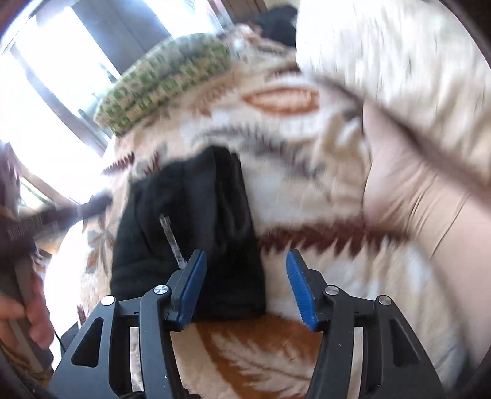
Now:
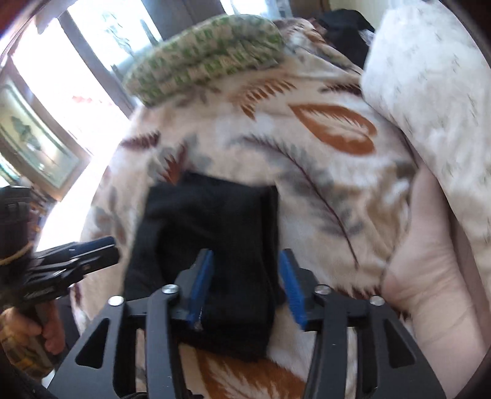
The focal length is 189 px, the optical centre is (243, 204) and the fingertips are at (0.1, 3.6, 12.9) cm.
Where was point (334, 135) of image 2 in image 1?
[282, 107]
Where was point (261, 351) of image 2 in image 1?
[262, 309]
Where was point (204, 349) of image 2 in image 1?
[205, 321]
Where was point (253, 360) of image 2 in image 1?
[256, 317]
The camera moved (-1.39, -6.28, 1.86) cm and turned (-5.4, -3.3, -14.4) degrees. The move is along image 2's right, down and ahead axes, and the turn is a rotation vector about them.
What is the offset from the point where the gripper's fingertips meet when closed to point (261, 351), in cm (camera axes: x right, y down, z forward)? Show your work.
Same point in image 1: (262, 309)
Lens distortion: too large to triangulate
Depth by eye ≈ 13.3 cm
Right of the camera ≈ 1.6 cm
Down from the camera ≈ 13.4 cm
From the fingertips = (right, down, depth) − fingertips = (1.6, 13.4, 13.3) − (0.1, 3.6, 12.9) = (1.5, 9.8, 0.4) cm
Between the fingers? no
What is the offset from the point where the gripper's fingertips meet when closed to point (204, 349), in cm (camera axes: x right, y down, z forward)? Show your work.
Same point in image 1: (205, 321)
Lens distortion: too large to triangulate
Depth by eye ≈ 15.1 cm
Right of the camera ≈ -4.1 cm
Down from the camera ≈ 15.1 cm
From the fingertips = (right, down, depth) − fingertips = (-4.1, 15.1, 15.1) − (0.1, 3.6, 12.9) = (-4.2, 11.5, 2.2) cm
Between the fingers? no
